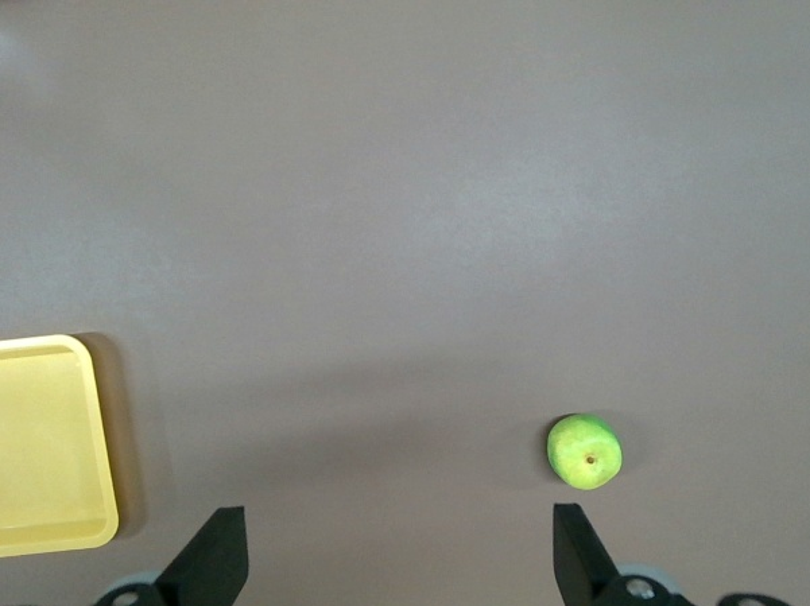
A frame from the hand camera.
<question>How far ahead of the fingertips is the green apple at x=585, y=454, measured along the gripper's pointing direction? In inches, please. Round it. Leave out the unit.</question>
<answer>15</answer>
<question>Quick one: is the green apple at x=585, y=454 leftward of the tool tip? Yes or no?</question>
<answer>No</answer>
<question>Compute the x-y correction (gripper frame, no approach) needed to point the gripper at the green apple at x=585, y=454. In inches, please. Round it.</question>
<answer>right: 7; down: 5</answer>
